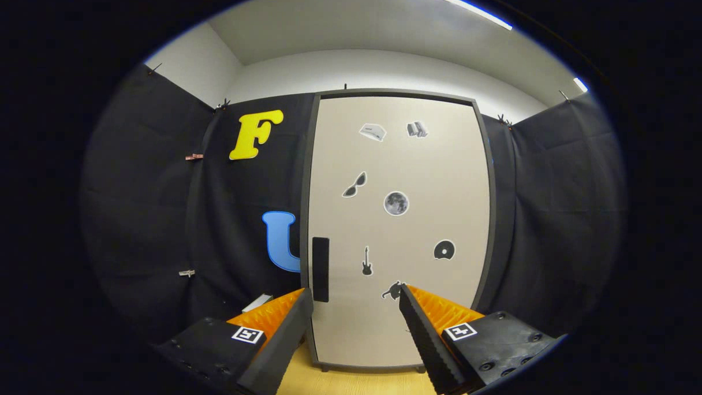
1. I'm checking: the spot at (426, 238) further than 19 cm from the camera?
Yes.
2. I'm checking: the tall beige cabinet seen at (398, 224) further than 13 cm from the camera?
Yes.
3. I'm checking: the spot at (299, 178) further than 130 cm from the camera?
No.
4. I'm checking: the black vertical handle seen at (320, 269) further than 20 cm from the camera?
Yes.
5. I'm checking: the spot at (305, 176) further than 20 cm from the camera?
Yes.
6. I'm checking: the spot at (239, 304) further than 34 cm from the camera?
Yes.
